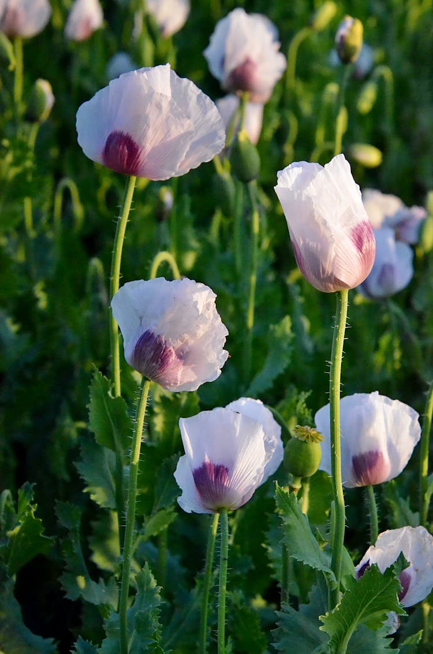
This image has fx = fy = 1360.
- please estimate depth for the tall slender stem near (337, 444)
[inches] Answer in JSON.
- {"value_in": 29.6}
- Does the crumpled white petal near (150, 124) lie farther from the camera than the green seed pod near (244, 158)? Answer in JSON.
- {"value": false}
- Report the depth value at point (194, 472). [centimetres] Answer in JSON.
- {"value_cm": 79.0}
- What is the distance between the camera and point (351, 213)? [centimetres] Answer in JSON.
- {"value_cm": 74.4}
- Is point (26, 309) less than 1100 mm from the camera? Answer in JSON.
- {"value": false}
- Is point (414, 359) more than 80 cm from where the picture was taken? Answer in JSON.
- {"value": true}
